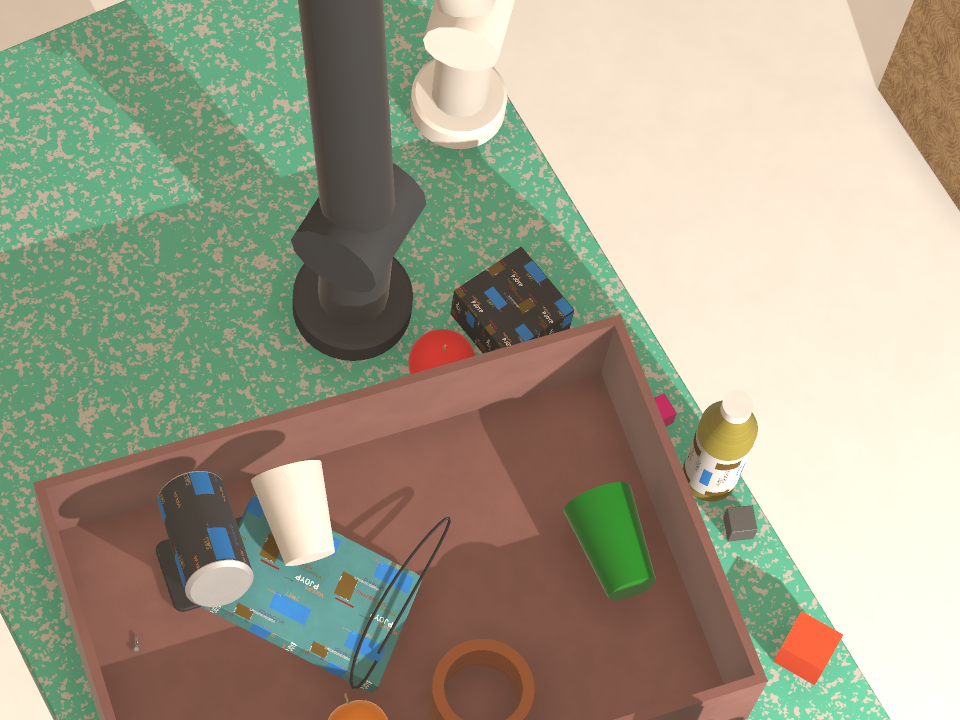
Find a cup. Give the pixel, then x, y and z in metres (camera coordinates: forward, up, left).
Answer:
[612,539], at (2.730, -0.176, -0.130)

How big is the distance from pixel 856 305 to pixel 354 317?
1.26 metres

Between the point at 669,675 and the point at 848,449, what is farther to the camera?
the point at 848,449

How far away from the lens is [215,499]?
2.66m

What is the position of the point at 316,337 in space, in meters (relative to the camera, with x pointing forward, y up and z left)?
(2.835, 0.023, 0.166)

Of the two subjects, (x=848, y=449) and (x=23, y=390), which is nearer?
(x=23, y=390)

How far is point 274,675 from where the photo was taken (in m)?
2.71

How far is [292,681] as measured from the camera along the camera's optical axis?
271.2 cm

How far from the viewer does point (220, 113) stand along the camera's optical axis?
2970mm

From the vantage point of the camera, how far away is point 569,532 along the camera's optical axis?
279.9cm

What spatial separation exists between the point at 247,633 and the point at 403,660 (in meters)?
0.15

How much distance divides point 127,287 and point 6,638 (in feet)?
2.91

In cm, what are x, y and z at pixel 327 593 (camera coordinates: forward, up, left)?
(270.0, -22.6, 14.8)

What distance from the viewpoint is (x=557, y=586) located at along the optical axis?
2.77m

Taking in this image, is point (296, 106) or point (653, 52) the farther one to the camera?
point (653, 52)

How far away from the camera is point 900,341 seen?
3888 mm

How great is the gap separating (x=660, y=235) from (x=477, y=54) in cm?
116.1

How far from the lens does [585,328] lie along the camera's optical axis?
9.069 feet
